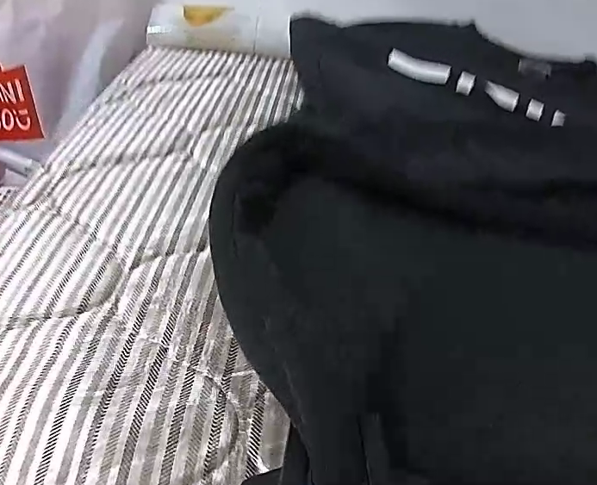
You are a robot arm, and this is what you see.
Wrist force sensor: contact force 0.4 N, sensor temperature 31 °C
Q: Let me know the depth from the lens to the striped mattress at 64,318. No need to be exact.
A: 0.25 metres
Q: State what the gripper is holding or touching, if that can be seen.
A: No gripper is clearly visible in the photo, so nothing can be seen in its grasp.
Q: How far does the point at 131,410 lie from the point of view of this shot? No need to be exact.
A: 0.21 metres
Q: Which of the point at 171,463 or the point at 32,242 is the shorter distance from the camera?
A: the point at 171,463
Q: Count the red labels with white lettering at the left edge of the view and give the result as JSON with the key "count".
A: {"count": 1}
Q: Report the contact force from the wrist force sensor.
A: 0.4 N
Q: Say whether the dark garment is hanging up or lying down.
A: The dark garment is lying down.
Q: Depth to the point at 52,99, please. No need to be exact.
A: 0.51 metres
